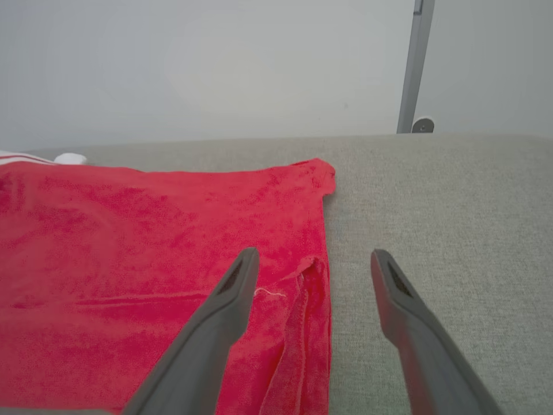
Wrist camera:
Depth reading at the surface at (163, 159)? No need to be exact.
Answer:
About 37 centimeters.
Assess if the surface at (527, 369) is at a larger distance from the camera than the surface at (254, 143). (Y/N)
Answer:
N.
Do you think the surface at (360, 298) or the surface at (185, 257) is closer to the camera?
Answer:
The surface at (360, 298).
